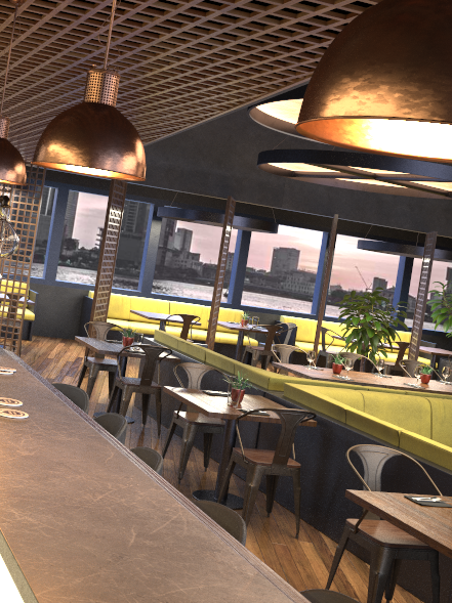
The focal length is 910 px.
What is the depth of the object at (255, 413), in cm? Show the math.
Edges: (240, 413), (269, 410)
Actual size: about 21.8 cm
Apparent size = sqrt((269 - 240)^2 + (413 - 410)^2) = 29 px
Distance from the camera = focal length * actual size / apparent size = 910 * 21.8 / 29 = 684.1 cm
